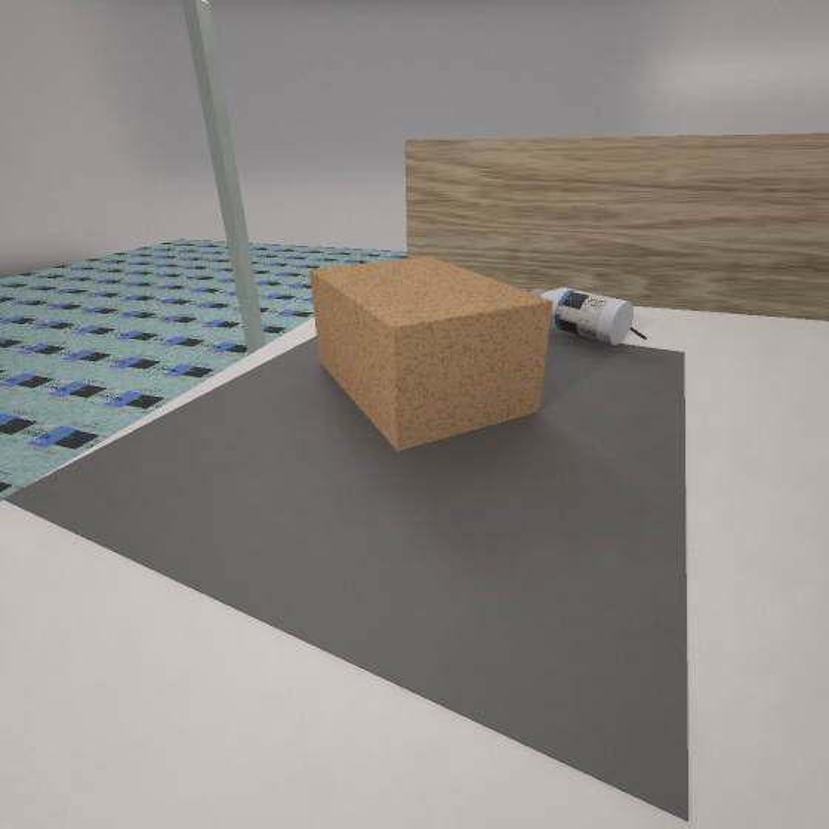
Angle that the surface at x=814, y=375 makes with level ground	0°
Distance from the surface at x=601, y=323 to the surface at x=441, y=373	0.240 m
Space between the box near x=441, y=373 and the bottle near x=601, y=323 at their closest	0.123 m
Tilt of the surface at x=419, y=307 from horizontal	0°
